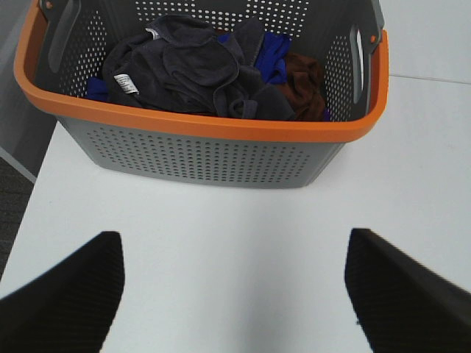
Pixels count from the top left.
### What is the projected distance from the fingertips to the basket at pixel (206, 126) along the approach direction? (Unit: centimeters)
22.7 cm.

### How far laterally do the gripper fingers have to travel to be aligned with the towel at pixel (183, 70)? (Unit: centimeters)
Left 6.1 cm.

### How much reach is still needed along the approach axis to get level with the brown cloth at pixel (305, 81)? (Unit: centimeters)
41.2 cm.

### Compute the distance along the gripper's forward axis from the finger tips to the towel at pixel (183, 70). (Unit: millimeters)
385 mm.

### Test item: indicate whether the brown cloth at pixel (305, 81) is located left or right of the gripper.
Right.

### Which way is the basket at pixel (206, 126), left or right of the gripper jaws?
Left.

